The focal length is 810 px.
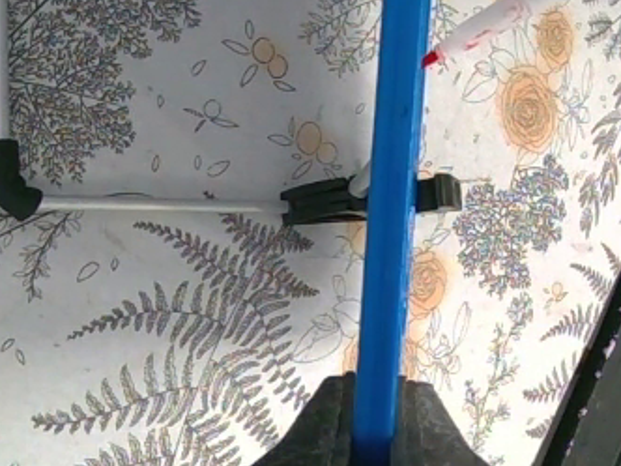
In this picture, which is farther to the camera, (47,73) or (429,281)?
(429,281)

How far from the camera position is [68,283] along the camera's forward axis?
270 mm

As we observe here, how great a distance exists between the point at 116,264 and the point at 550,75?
23.8 centimetres

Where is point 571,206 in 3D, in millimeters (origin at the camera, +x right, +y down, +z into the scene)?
(135, -14, 407)

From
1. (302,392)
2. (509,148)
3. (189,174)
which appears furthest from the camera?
(509,148)

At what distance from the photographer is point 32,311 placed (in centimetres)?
26.4

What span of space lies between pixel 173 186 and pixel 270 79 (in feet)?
0.187

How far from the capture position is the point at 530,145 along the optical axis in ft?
1.283

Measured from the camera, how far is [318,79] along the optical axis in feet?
1.058

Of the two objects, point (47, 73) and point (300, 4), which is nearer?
point (47, 73)

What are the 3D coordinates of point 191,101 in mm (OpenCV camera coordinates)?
(-41, -46, 294)

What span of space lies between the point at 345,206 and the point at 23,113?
11.5cm

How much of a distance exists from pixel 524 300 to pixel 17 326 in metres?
0.235

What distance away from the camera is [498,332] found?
37.9 centimetres

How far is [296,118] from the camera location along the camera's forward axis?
31.6 cm

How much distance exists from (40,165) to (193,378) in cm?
8.9

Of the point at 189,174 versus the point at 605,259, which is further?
the point at 605,259

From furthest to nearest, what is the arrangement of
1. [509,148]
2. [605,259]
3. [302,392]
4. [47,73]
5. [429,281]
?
[605,259] → [509,148] → [429,281] → [302,392] → [47,73]

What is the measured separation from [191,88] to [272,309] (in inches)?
3.38

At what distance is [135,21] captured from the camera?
28.4 centimetres

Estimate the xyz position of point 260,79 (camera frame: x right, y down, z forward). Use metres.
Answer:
(-0.017, -0.057, 0.309)

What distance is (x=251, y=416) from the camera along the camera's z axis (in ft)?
1.002

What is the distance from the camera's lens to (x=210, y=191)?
29.7cm
